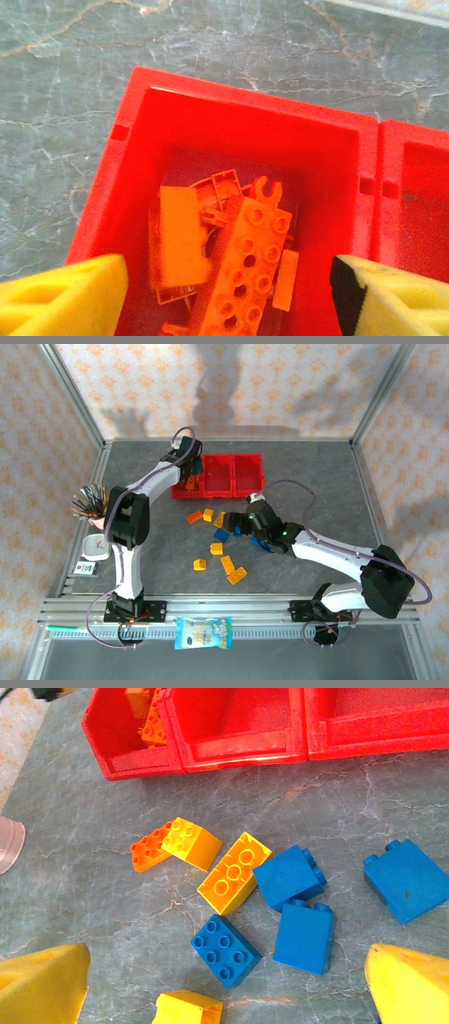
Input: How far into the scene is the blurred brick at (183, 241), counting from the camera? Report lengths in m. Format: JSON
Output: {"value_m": 0.141}
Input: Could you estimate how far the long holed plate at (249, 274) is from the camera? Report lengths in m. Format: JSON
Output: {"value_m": 0.135}
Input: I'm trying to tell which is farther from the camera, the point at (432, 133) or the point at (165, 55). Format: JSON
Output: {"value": "point at (165, 55)"}
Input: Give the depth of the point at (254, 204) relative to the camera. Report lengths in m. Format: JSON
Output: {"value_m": 0.140}
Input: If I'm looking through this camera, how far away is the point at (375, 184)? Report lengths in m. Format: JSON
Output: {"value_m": 0.121}
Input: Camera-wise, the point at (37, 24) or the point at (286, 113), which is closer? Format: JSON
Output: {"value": "point at (286, 113)"}
